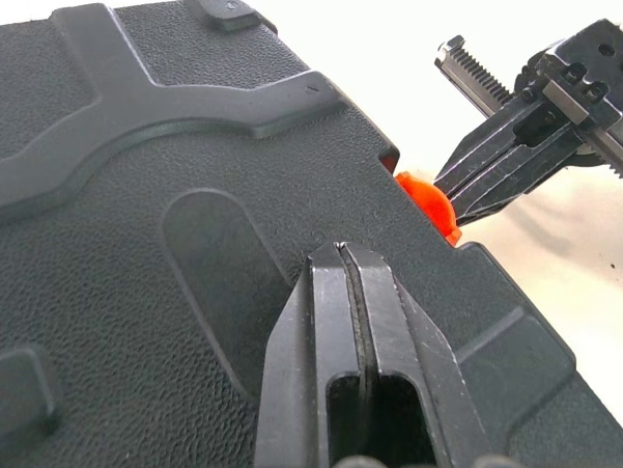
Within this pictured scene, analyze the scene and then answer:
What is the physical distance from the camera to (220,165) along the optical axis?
120mm

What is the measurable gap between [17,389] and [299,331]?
60mm

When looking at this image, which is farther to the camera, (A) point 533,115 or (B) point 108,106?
(A) point 533,115

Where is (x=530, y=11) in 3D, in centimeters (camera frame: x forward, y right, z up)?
(33.1, 17.6, 17.9)

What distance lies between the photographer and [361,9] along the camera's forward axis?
27.6 cm

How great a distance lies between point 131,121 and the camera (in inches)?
4.66

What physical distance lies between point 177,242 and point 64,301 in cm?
2.8

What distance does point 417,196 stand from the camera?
13.3cm

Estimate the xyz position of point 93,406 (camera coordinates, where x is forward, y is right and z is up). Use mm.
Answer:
(80, -44, -34)

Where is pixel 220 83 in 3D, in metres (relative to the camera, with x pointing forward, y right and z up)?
(0.139, -0.031, 0.051)

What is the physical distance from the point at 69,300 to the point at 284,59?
0.366 ft

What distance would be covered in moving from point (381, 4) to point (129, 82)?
0.725ft

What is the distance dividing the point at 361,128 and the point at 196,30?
73mm

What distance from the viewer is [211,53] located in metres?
0.148

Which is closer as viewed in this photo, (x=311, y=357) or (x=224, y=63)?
(x=311, y=357)

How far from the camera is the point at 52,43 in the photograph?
5.40 inches

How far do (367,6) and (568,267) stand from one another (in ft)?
0.687

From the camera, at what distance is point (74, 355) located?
84 mm

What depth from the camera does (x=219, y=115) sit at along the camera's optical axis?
0.127 metres

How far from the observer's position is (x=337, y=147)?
133mm

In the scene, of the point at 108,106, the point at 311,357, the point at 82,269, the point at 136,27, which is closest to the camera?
the point at 311,357

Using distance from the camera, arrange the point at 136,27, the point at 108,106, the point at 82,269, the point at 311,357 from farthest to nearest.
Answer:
the point at 136,27 > the point at 108,106 > the point at 82,269 > the point at 311,357
